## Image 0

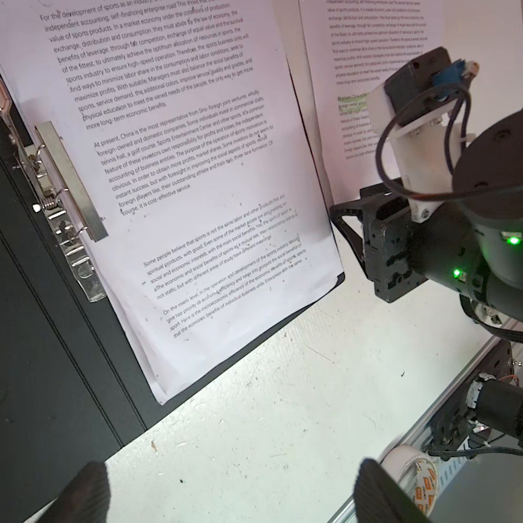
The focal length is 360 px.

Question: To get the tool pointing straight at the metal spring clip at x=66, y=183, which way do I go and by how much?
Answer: Move 3.6 inches to the left and 1.6 inches up.

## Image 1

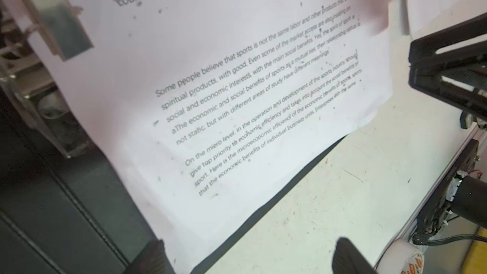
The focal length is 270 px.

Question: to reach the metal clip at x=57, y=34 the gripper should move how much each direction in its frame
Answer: Estimate: 2.0 inches to the left, 2.8 inches up and 0.6 inches forward.

